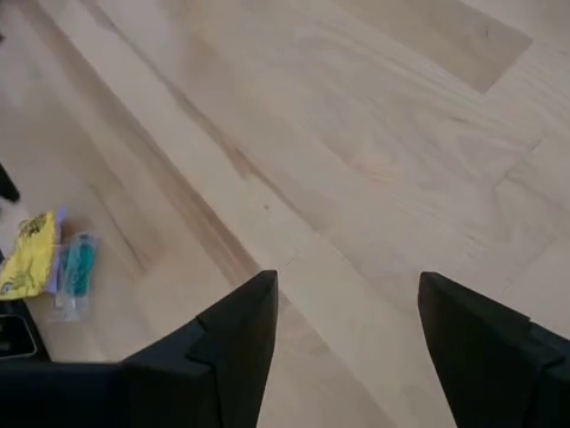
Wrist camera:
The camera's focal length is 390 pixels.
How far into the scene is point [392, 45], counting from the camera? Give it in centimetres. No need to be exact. 28
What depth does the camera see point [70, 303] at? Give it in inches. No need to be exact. 13
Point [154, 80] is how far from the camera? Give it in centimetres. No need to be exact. 37
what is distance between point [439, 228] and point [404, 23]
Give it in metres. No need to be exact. 0.16
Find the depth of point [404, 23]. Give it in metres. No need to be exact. 0.28
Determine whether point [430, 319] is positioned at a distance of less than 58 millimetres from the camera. No
